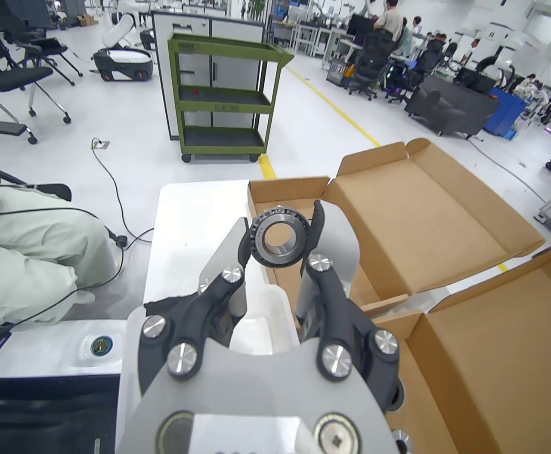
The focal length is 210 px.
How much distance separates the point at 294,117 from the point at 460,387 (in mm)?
2404

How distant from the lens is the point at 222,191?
0.531m

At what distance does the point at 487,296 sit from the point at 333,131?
216.2cm

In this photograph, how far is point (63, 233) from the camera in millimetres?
553

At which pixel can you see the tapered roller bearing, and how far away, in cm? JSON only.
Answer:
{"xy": [257, 242], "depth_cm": 11.9}

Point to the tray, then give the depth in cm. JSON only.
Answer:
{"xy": [262, 318], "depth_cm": 33.9}

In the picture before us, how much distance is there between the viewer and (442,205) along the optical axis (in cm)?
41.1

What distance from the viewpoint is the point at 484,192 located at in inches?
14.78

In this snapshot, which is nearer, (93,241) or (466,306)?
(466,306)

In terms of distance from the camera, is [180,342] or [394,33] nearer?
[180,342]

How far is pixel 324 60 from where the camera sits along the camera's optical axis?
3974 mm

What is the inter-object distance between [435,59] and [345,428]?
12.968 ft

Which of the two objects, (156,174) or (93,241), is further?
(156,174)

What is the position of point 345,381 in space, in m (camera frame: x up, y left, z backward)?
(-0.043, -0.020, -0.052)

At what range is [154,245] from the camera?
410mm

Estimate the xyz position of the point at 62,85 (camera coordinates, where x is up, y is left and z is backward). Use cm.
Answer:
(158.4, 243.5, -219.6)

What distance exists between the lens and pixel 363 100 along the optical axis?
2.935 meters

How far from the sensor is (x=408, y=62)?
9.651ft

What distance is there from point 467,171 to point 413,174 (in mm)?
104
